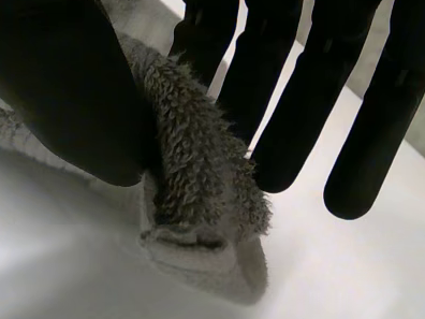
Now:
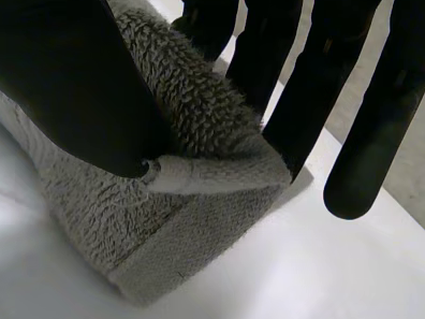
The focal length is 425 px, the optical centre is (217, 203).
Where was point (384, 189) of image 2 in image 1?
out of view
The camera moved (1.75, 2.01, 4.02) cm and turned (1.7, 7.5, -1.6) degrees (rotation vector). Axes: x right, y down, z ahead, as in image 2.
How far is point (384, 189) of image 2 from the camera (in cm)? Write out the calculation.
In image 1: out of view, so can't triangulate
Depth ≈ 60.4 cm
